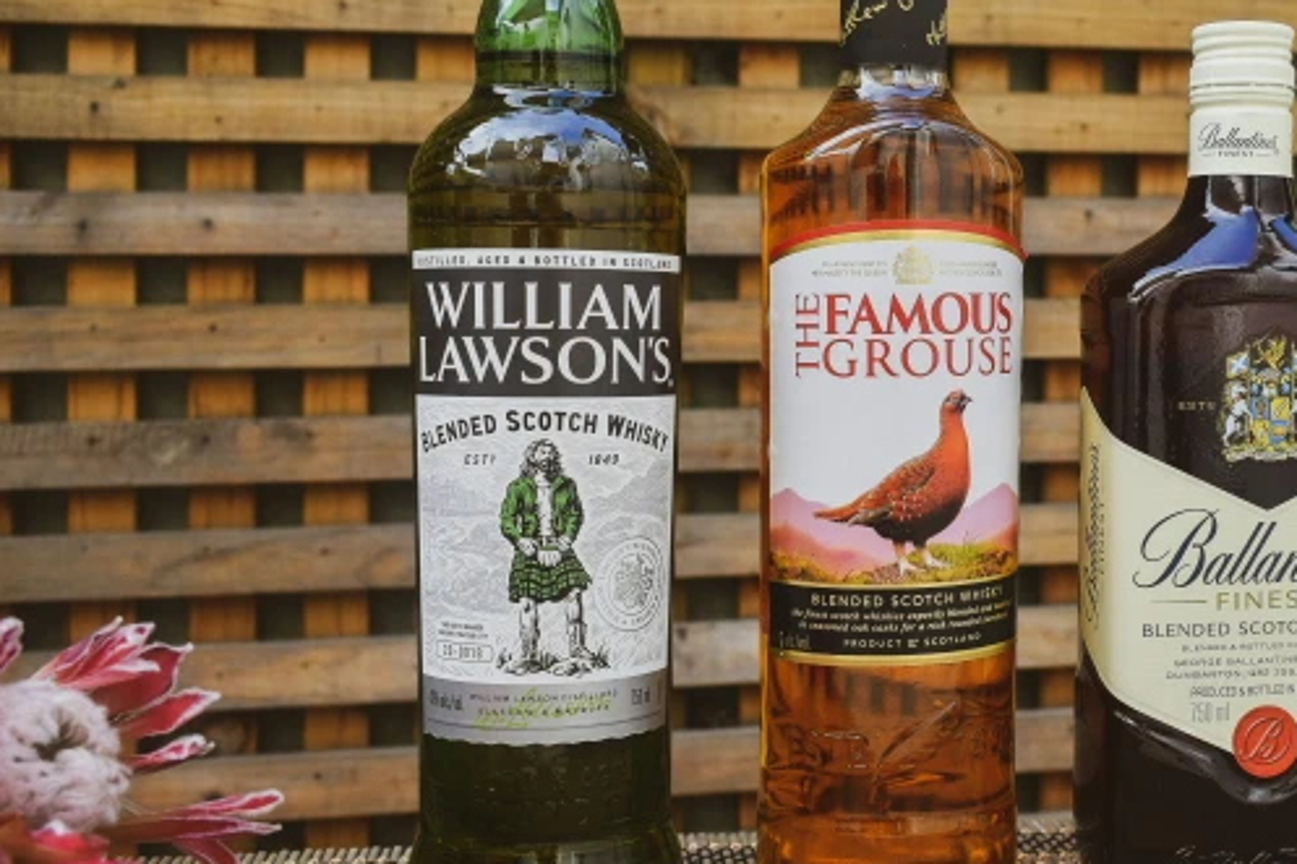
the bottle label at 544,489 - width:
67 millimeters
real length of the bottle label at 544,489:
131 millimeters
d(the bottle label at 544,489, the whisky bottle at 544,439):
13 millimeters
